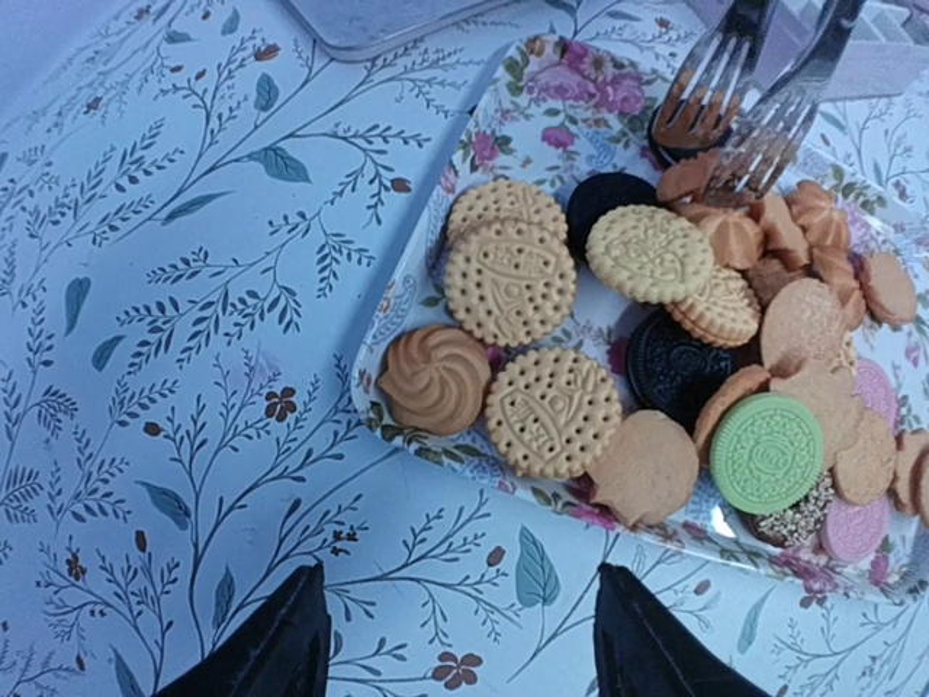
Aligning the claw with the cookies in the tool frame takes 2.7 in to the right and 1.7 in up.
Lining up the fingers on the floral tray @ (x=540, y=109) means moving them 1.5 in to the right and 3.7 in up.
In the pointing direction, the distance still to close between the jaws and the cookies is 4.1 in.
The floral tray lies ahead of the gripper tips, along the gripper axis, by 7.3 in.
